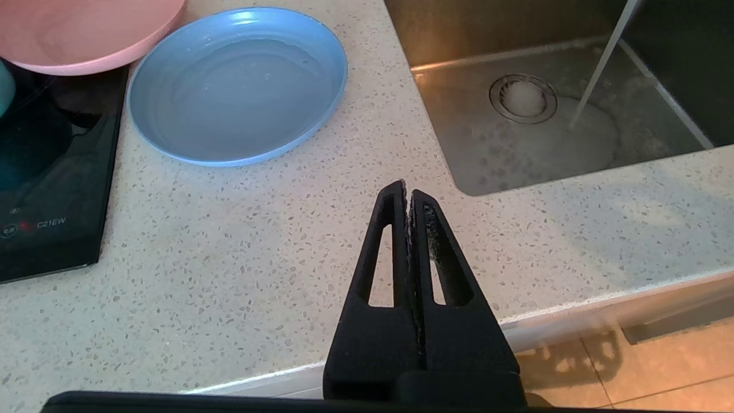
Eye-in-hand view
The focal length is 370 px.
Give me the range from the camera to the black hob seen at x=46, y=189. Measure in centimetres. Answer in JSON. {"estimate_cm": 32.1}
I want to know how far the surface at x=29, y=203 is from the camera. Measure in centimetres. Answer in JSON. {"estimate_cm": 31.5}
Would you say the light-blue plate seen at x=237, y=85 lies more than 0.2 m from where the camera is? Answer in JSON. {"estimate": true}
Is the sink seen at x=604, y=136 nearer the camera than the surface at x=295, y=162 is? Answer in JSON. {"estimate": false}
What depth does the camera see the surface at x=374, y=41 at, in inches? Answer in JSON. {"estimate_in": 15.8}
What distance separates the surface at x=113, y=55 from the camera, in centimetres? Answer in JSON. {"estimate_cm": 36.5}
